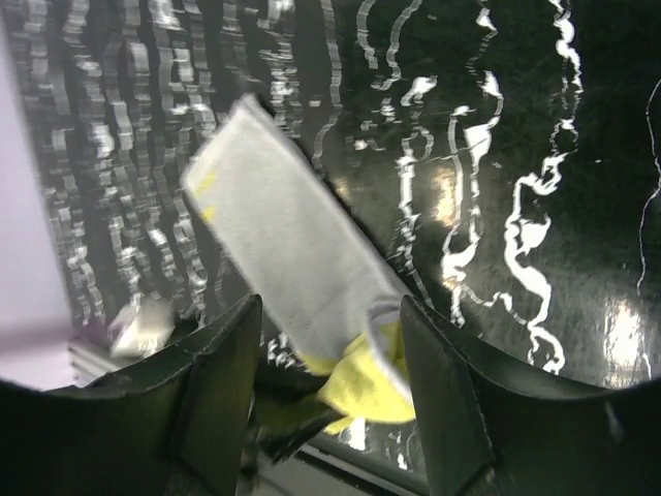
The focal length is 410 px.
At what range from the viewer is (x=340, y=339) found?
13.05 inches

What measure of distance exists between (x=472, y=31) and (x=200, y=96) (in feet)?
0.794

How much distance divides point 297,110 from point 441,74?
0.367ft

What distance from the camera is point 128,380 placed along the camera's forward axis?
0.244 ft

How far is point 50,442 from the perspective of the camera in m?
0.045

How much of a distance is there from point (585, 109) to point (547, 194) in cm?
4.5

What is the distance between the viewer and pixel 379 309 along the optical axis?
0.963 feet

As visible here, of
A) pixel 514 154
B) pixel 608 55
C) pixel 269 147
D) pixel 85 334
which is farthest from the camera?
pixel 85 334

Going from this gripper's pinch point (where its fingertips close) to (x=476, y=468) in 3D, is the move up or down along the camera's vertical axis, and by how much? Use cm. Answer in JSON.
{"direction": "down", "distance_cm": 2.0}

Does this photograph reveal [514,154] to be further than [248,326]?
Yes

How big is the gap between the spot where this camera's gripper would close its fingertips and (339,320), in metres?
0.181

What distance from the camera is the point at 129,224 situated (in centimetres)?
49.1

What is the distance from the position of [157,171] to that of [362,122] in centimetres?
25.9

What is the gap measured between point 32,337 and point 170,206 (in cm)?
47.1

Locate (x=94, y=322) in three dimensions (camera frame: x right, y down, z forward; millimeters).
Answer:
(-378, 111, 630)

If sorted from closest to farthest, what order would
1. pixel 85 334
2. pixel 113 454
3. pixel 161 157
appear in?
pixel 113 454 → pixel 161 157 → pixel 85 334

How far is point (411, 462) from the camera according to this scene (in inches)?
12.63

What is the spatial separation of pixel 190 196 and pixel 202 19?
15.8 cm

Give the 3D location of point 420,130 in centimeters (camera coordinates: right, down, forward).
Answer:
(5.4, -7.6, 25.1)

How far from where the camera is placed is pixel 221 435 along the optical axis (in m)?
0.099

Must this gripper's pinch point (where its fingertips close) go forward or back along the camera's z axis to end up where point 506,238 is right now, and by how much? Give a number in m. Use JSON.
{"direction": "forward", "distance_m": 0.087}

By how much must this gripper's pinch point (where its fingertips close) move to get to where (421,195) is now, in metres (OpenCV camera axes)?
(0.058, -0.056, 0.112)

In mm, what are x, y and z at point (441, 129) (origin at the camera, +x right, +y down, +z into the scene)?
(65, -74, 244)

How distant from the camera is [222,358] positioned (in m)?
0.100

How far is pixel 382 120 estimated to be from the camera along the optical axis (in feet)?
0.867

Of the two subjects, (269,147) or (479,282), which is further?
(269,147)

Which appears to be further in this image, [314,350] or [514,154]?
[314,350]
